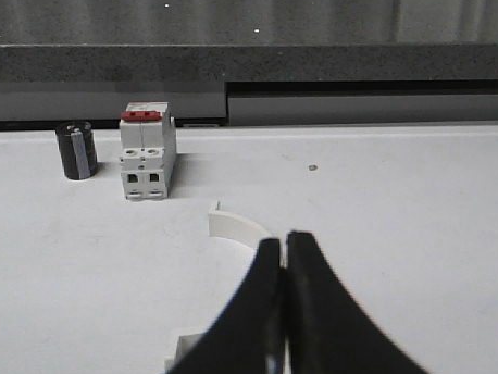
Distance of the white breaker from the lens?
43.6 cm
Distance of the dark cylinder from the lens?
46.5 cm
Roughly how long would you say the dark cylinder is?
5.2 cm
